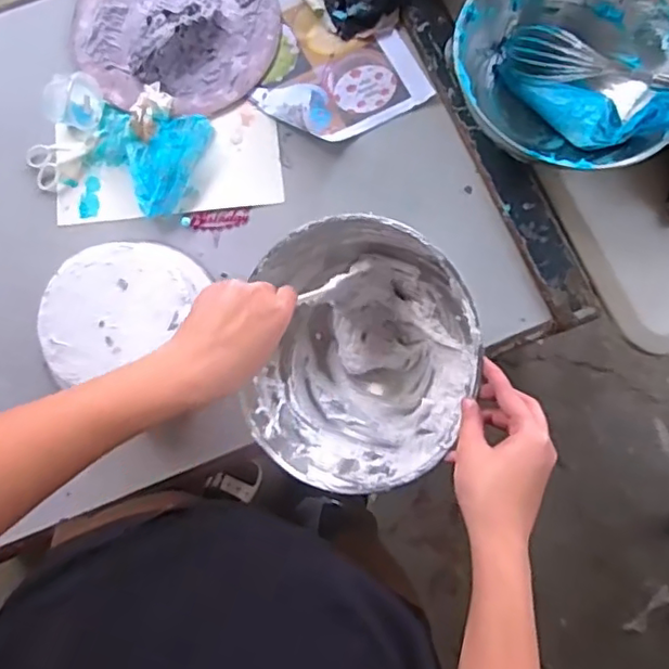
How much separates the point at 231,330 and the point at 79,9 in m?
0.52

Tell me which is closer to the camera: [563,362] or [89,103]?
[89,103]

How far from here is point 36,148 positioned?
0.67 meters

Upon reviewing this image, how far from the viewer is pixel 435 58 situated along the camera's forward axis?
2.345 feet

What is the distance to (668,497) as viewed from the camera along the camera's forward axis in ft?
4.53

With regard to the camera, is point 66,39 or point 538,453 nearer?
point 538,453

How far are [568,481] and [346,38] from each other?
0.95m

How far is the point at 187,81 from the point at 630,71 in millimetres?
477

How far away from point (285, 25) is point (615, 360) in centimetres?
100.1

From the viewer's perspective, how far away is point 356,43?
711 millimetres

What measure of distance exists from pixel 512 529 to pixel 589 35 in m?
0.55

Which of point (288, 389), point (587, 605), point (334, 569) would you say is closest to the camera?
point (334, 569)

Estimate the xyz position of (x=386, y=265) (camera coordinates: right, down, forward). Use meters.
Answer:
(0.050, -0.069, 0.622)

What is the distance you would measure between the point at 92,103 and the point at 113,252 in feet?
0.66

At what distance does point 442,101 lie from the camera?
710 millimetres

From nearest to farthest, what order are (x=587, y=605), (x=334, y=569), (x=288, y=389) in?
(x=334, y=569)
(x=288, y=389)
(x=587, y=605)

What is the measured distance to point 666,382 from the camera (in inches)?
53.33

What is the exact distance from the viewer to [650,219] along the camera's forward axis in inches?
27.97

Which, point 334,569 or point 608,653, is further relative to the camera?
point 608,653

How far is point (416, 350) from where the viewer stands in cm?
63.7

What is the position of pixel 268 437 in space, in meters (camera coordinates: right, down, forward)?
(-0.064, 0.095, 0.613)

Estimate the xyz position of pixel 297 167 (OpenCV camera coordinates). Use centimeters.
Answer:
(-4.2, -18.9, 69.5)

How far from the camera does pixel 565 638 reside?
1.27 meters
